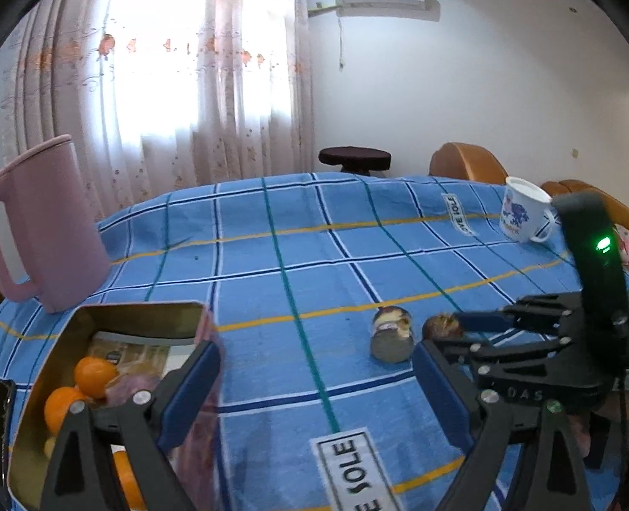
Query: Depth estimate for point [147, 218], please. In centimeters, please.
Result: approximately 34.3 centimeters
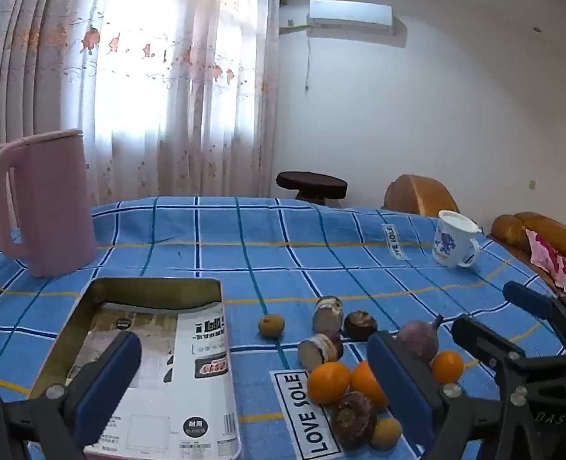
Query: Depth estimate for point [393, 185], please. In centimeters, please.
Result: approximately 197.8 centimeters
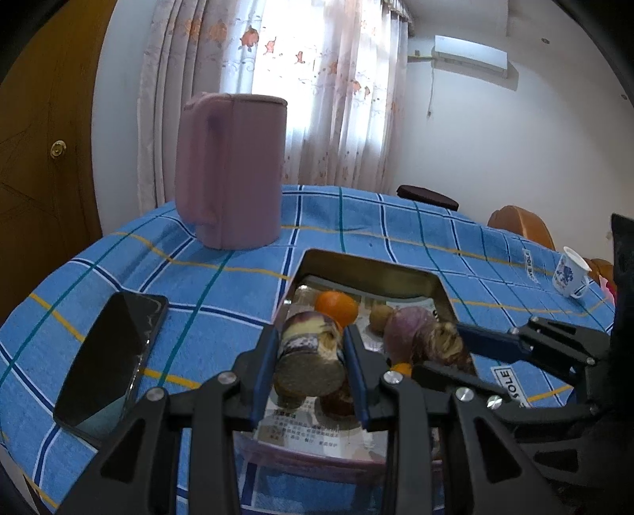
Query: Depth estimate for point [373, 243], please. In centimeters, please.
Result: approximately 39.2 centimeters
